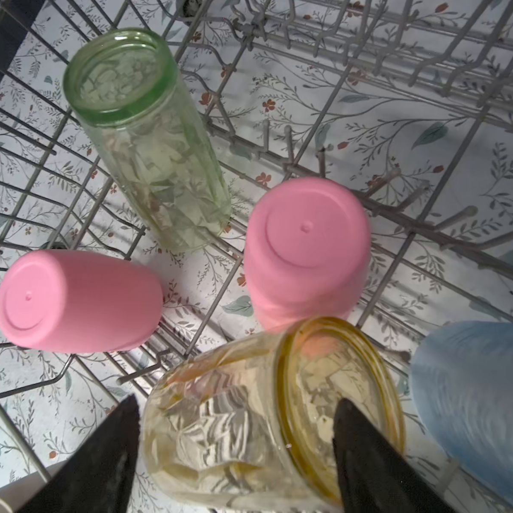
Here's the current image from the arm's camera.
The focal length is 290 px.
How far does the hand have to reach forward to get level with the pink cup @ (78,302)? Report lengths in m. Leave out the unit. 0.090
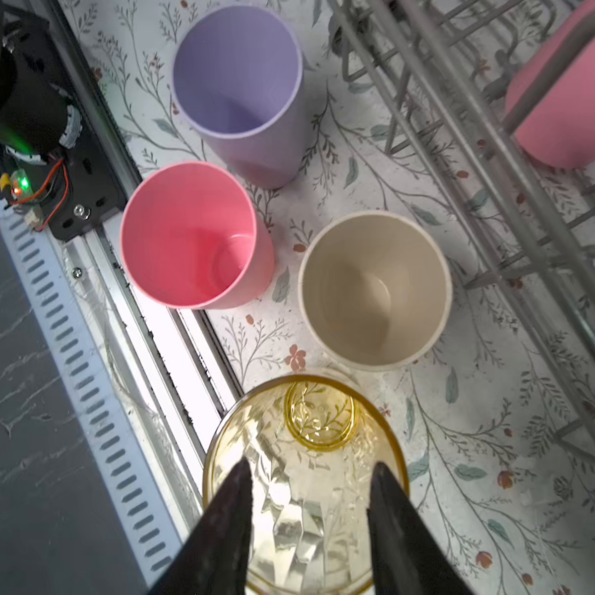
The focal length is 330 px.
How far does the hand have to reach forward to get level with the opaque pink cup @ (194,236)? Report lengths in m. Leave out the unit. 0.189
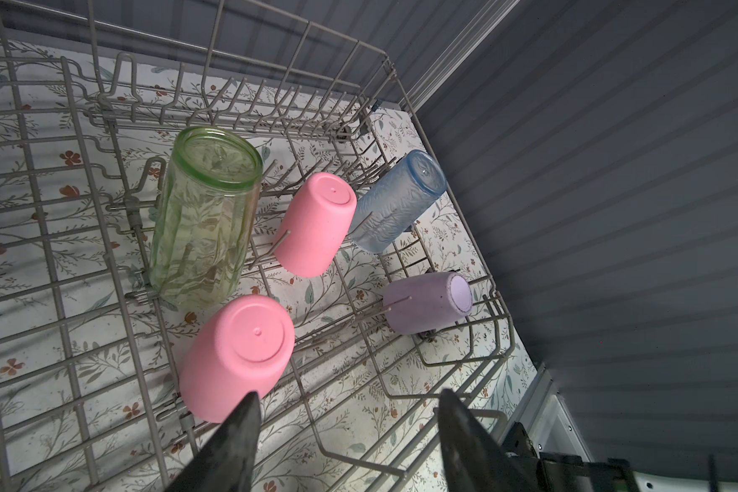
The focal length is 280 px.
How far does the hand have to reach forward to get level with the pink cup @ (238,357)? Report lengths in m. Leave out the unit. 0.077
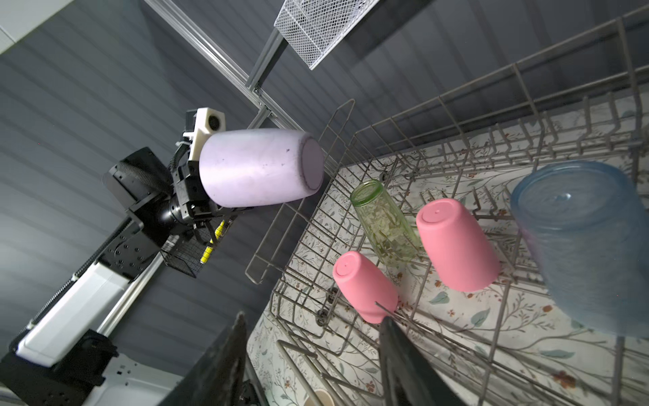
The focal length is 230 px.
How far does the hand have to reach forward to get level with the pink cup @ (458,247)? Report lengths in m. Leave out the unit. 0.162
